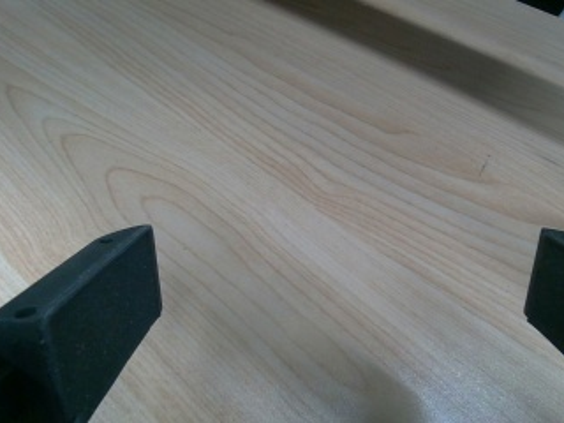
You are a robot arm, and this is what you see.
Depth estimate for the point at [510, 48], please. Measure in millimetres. 433 millimeters
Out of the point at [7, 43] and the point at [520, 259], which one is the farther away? the point at [7, 43]
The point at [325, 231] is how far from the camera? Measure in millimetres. 206 millimeters
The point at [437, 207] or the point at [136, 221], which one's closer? the point at [136, 221]
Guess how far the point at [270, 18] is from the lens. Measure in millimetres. 388 millimeters
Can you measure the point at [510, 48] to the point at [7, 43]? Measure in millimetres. 494 millimeters
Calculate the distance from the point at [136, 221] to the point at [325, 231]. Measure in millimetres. 96 millimeters
